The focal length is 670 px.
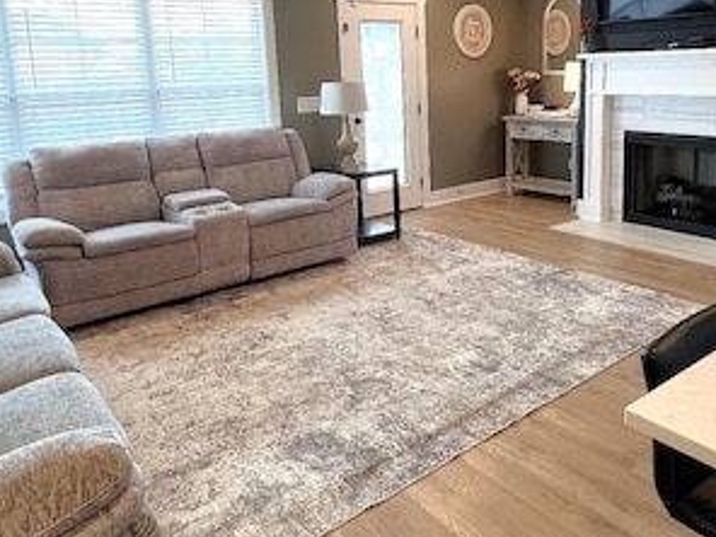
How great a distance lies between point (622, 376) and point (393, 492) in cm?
125

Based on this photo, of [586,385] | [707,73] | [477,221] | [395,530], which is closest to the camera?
[395,530]

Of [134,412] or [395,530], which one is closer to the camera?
[395,530]

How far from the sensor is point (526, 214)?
19.6 ft

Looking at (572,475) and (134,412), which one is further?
(134,412)

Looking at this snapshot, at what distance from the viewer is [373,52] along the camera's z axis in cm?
590

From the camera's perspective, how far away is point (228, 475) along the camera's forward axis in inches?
94.5

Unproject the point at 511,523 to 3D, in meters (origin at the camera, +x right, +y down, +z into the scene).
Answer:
(0.48, 0.77, 2.08)

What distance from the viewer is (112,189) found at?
430cm

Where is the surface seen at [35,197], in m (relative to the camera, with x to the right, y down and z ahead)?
(-1.89, -0.44, 4.10)

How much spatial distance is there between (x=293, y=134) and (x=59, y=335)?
295 cm

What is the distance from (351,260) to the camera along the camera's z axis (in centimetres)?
482

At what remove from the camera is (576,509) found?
83.3 inches

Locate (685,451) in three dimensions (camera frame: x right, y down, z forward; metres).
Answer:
(0.45, 0.24, 0.90)

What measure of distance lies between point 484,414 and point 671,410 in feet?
5.74

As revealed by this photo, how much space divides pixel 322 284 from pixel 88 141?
1.88 meters

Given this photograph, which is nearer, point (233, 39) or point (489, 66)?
point (233, 39)

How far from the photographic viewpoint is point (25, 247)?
3610 mm

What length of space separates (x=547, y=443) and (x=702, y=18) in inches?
145

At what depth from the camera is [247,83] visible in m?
5.24

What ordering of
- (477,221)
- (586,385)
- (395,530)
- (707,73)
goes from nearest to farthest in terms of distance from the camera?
(395,530)
(586,385)
(707,73)
(477,221)

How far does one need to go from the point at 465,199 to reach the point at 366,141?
1265 millimetres

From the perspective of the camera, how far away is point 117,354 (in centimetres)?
347
